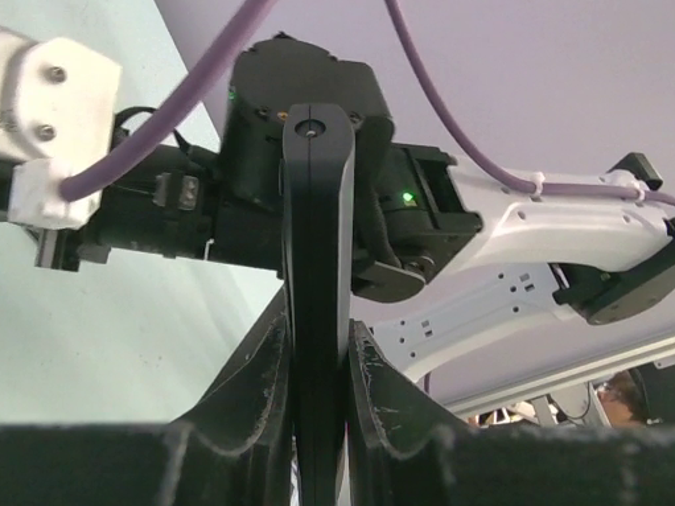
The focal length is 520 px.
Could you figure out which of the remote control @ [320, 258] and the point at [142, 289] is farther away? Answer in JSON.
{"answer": "point at [142, 289]"}

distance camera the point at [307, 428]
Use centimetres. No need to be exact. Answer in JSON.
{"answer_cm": 12}

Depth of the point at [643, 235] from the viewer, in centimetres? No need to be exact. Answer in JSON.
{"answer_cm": 36}

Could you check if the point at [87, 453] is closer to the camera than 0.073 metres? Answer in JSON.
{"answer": true}

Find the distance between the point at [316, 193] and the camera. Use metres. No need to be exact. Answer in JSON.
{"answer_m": 0.09}

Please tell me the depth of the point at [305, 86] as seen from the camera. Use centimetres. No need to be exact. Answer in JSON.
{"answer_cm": 20}

